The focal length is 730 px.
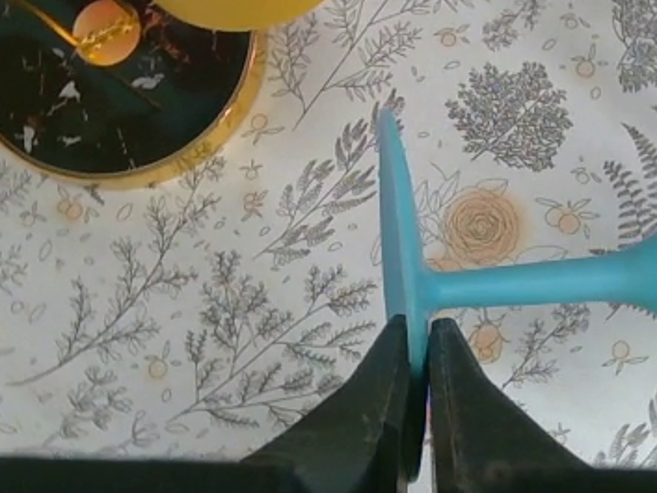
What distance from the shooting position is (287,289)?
368mm

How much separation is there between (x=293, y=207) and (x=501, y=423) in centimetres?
29.1

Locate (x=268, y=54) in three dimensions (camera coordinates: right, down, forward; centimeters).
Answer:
(-3.0, -10.1, 38.6)

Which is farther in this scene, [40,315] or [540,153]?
[40,315]

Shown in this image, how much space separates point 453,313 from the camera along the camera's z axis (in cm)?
35.1

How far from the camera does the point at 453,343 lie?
4.81 inches

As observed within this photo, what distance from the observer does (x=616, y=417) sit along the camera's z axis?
331 millimetres

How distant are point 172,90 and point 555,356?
230mm

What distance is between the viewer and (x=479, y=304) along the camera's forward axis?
14.7 centimetres

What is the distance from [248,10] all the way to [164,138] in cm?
15.7

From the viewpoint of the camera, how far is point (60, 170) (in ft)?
1.231

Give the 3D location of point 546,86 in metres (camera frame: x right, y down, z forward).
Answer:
(0.111, -0.082, 0.358)

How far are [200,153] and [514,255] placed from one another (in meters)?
0.167

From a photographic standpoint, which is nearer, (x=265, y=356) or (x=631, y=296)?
(x=631, y=296)

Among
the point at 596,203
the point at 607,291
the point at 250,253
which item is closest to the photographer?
the point at 607,291

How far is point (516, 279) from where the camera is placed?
0.146m

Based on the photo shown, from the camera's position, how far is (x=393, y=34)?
1.233 ft

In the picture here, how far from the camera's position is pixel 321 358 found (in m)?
0.360

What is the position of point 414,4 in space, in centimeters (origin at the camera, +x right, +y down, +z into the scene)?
(4.5, -12.7, 37.6)

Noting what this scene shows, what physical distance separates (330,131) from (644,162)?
16.0 centimetres

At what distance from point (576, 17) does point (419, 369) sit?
11.90 inches

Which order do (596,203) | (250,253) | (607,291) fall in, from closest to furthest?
(607,291) → (596,203) → (250,253)

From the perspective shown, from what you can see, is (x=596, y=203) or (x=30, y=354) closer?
(x=596, y=203)
